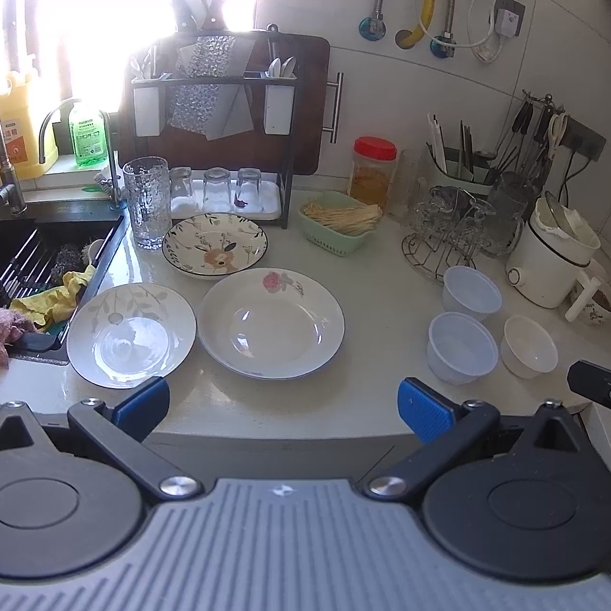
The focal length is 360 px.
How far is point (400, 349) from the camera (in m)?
0.507
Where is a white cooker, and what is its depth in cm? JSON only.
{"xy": [551, 252], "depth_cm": 54.0}
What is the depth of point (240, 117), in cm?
55.5
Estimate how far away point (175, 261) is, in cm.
58.1
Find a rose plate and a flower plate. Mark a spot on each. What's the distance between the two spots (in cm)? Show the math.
Rose plate: pixel (271, 323), depth ≈ 51.2 cm
Flower plate: pixel (214, 244), depth ≈ 63.1 cm
Gap in the image plane ≈ 17.1 cm
Depth gap = 63.1 − 51.2 = 11.9 cm
Distance = √(gap in the image plane² + depth gap²) = √(17.1² + 11.9²) = 20.8 cm
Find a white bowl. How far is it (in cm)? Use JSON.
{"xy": [529, 347], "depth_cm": 51.7}
